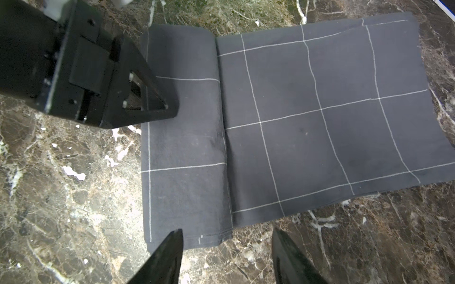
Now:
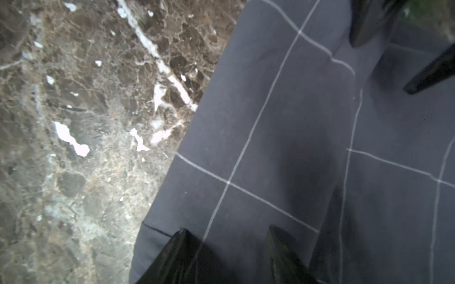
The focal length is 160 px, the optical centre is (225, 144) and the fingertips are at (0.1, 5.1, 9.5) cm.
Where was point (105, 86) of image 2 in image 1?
[84, 137]
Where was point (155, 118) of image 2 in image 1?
[117, 145]
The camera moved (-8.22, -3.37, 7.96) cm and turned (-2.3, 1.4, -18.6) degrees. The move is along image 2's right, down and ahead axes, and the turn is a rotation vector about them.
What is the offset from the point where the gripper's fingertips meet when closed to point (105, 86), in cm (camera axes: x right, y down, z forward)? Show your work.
Same point in image 1: (84, 137)
Lens distortion: small
Corrected for the turn = (84, 137) rotated by (2.3, -1.4, 18.6) degrees = (87, 84)
Parallax in x = 87 - 105 = -18 px
Pixels from centre = 87 - 225 = -138 px
Depth = (focal length * move right - pixels from centre * move ahead) / parallax = (160 * (-8.22) - (-138) * 7.96) / (-18) = (-1315.2 - (-1098.48)) / (-18) = -216.72 / (-18) = 12.0 cm
Right of the camera ≈ -9.0 cm
Down from the camera ≈ -4.1 cm
Offset = (right, down, depth) - fingertips = (-9.0, -4.1, 12.0) - (0.1, 5.1, 9.5) = (-9.1, -9.2, 2.5) cm
Between the fingers? no
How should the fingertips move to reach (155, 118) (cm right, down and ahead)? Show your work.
Same point in image 1: (117, 145)
Lens distortion: small
Corrected for the turn = (117, 145) rotated by (2.3, -1.4, 18.6) degrees = (117, 103)
Parallax in x = 117 - 155 = -38 px
Pixels from centre = 117 - 225 = -108 px
Depth = (focal length * move right - pixels from centre * move ahead) / parallax = (160 * (-8.22) - (-108) * 7.96) / (-38) = (-1315.2 - (-859.68)) / (-38) = -455.52 / (-38) = 12.0 cm
Right of the camera ≈ -5.3 cm
Down from the camera ≈ -1.8 cm
Offset = (right, down, depth) - fingertips = (-5.3, -1.8, 12.0) - (0.1, 5.1, 9.5) = (-5.4, -6.9, 2.5) cm
Between the fingers? no
